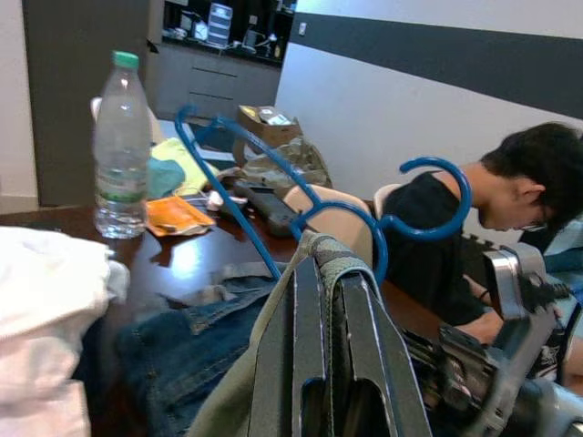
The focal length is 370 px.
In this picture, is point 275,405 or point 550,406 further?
point 550,406

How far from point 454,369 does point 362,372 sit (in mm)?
194

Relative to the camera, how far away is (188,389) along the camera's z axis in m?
0.265

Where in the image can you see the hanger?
(290, 171)

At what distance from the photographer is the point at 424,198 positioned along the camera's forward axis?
80.2 centimetres

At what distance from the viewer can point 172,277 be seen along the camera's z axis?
1.605ft

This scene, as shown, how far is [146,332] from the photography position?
11.81 inches

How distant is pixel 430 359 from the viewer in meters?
0.240

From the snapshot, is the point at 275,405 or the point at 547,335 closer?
the point at 275,405

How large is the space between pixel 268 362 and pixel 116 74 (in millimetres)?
473

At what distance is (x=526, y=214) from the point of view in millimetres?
780

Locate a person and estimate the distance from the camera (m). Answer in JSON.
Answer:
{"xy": [511, 209], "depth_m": 0.786}

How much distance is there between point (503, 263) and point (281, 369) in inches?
8.56

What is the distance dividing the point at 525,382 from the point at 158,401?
24.4 centimetres

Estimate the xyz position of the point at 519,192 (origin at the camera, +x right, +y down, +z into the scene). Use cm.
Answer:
(46.5, -5.2, 76.6)

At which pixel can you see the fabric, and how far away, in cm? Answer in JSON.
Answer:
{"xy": [318, 260], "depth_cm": 10.2}

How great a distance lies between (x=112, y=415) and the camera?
286 millimetres

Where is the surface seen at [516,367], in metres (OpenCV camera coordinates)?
(0.134, 0.091, 0.224)

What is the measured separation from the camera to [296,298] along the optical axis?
0.083m

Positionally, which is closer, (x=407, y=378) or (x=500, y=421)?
(x=407, y=378)
